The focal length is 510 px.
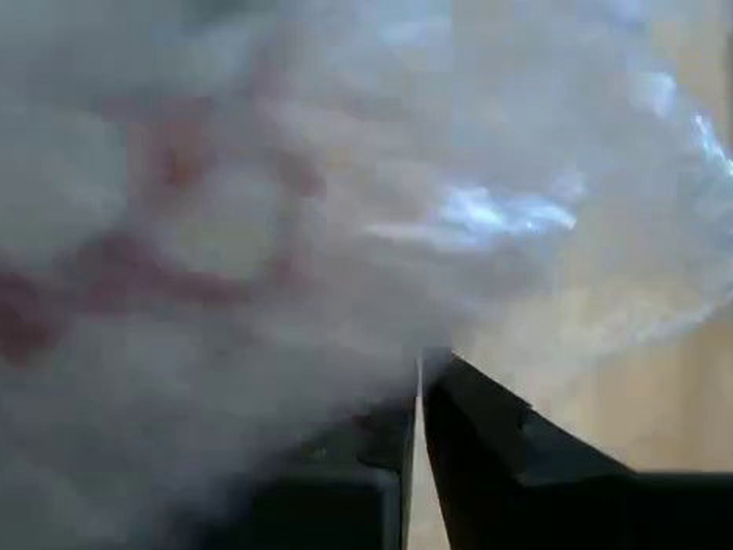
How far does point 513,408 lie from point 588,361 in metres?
0.148

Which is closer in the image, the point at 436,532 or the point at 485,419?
the point at 485,419

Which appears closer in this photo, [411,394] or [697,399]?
[411,394]

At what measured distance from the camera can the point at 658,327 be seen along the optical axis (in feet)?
0.732

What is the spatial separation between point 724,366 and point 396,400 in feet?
0.695

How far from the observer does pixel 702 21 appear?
0.274 meters

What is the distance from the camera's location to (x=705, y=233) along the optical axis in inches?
9.94

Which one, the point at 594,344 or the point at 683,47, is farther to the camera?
the point at 683,47

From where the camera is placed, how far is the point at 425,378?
8.9 centimetres

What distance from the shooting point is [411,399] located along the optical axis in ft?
0.266

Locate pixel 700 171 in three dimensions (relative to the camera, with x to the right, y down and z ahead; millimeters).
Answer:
(168, -52, 257)

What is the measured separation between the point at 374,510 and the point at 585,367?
19.1cm

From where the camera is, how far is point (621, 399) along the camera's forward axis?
202mm

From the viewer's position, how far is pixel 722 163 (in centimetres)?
26.3

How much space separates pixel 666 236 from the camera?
243mm

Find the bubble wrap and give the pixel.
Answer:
(399, 335)

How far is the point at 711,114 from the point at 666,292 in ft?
0.362

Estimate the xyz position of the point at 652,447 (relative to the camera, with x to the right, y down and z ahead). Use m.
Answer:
(0.109, 0.066, 0.193)
